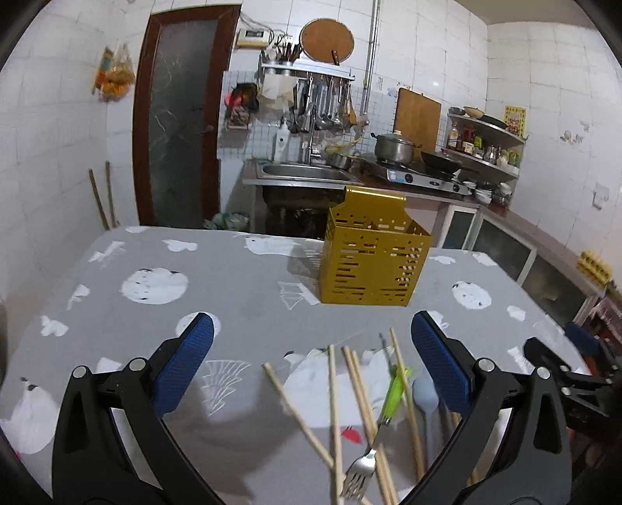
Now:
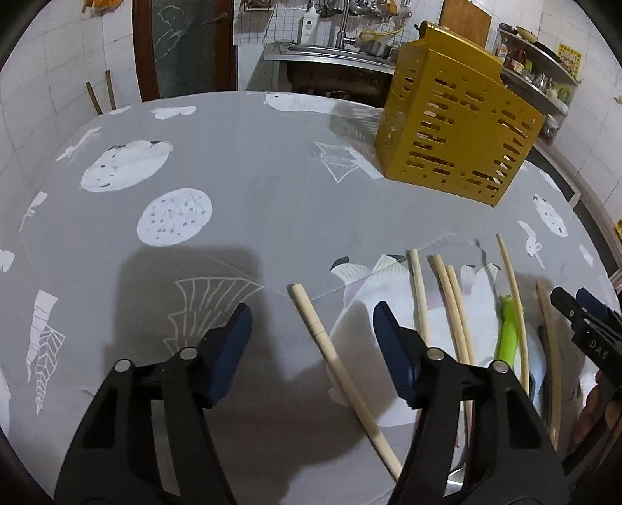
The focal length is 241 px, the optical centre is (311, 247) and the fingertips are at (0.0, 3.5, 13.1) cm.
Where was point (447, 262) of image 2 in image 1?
[353, 349]
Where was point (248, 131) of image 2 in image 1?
[236, 272]
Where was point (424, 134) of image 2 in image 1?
[340, 275]
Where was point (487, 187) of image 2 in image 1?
[395, 296]
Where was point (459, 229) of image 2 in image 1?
[369, 327]
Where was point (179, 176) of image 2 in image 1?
[194, 300]
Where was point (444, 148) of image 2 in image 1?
[356, 280]
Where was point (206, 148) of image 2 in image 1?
[210, 284]
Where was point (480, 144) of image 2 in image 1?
[380, 272]
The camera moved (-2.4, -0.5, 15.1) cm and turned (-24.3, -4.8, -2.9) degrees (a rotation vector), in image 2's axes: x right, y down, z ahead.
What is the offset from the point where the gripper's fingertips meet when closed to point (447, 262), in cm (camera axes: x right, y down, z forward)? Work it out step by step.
Match in image 1: (353, 349)
Lens distortion: too large to triangulate
Estimated depth ≈ 15.9 cm
Right of the camera ≈ 10.2 cm
Down from the camera ≈ 1.1 cm
From the fingertips = (right, down, depth) - fingertips = (10.2, 1.1, 15.9) - (0.0, 3.5, 13.1) = (10.2, -2.4, 2.8) cm
If I closed now, would that point be between the fingertips? no
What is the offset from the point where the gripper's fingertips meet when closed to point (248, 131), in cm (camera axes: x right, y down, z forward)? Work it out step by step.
Match in image 1: (236, 272)
Lens distortion: too large to triangulate
Estimated depth ≈ 23.3 cm
Right of the camera ≈ -6.8 cm
Down from the camera ≈ -12.6 cm
From the fingertips = (right, down, depth) - fingertips = (-6.8, -12.6, 23.3) - (0.0, 3.5, 13.1) = (-6.8, -16.1, 10.2) cm
If I closed now, would that point be between the fingertips? no
